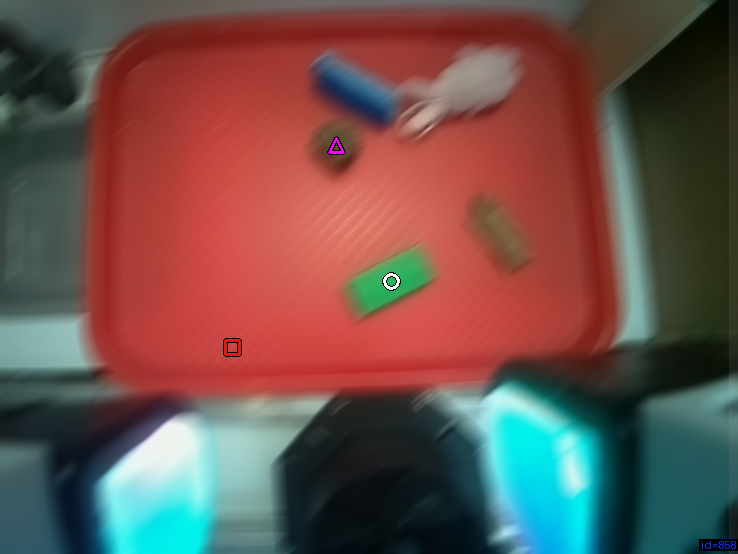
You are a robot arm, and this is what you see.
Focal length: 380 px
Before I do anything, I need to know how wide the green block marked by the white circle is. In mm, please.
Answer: About 30 mm.
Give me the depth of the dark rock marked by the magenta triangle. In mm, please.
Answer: About 278 mm.
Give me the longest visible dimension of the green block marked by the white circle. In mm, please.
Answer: About 63 mm.
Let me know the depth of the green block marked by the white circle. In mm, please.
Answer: About 288 mm.
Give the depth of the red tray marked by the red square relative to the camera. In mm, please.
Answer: About 289 mm.
